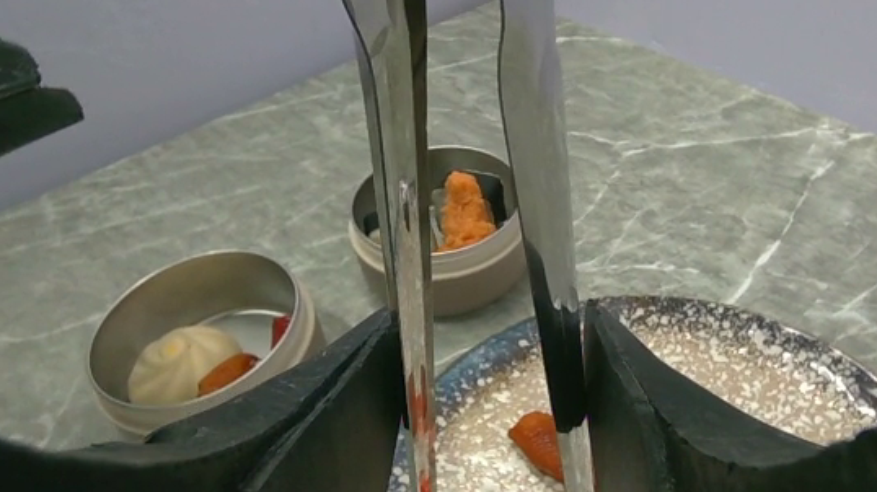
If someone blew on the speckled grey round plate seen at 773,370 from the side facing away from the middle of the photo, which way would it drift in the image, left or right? left
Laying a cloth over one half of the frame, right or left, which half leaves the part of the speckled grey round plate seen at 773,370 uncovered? left
